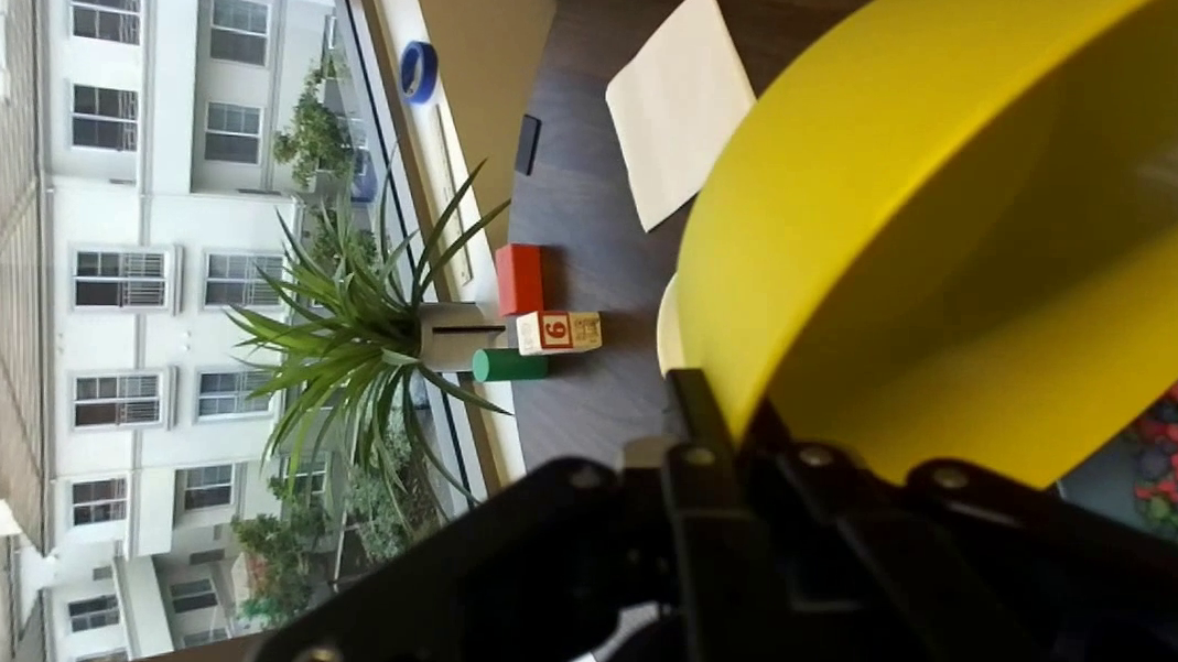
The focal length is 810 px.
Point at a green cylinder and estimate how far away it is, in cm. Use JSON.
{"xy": [498, 362], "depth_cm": 67.4}
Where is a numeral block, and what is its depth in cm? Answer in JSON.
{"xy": [552, 333], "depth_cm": 61.6}
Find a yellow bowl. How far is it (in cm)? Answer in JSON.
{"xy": [969, 258], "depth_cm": 23.1}
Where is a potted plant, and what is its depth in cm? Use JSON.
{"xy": [361, 340], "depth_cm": 102.3}
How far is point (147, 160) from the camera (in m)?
1.545
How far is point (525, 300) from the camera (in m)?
0.699
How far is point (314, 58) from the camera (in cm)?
160.2
